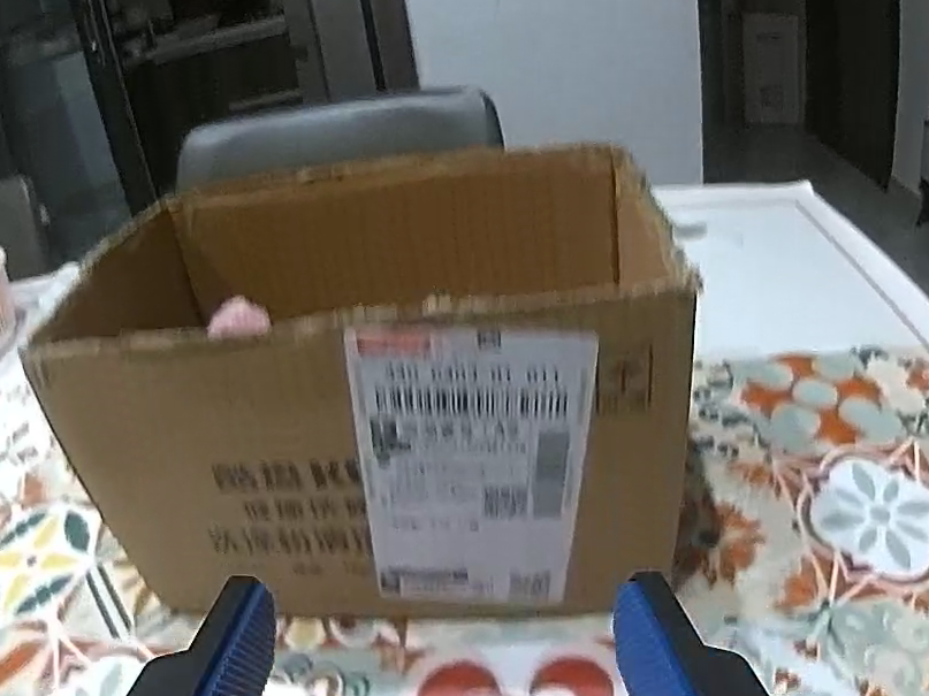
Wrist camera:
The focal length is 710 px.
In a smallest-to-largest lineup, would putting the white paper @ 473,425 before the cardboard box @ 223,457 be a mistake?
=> No
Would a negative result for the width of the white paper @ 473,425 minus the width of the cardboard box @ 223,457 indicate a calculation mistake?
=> No
